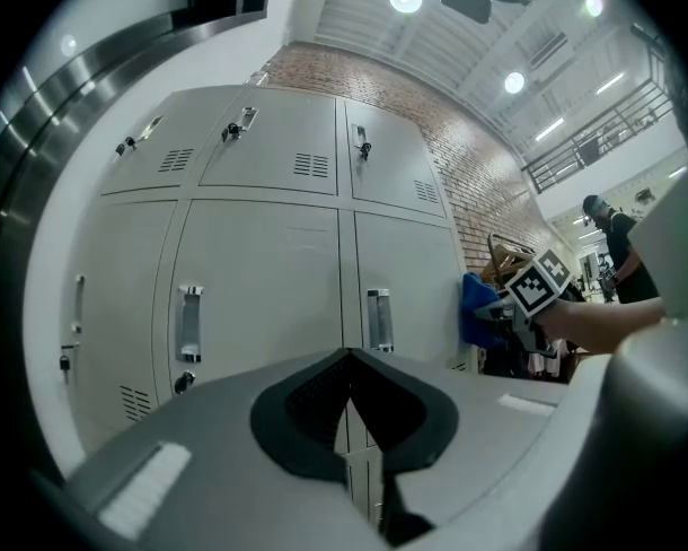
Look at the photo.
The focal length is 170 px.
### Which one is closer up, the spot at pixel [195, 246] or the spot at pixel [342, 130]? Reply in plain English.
The spot at pixel [195, 246] sits closer.

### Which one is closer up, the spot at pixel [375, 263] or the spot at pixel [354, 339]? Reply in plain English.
The spot at pixel [354, 339] sits closer.

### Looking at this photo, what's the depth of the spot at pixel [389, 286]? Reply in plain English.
Around 285 mm.

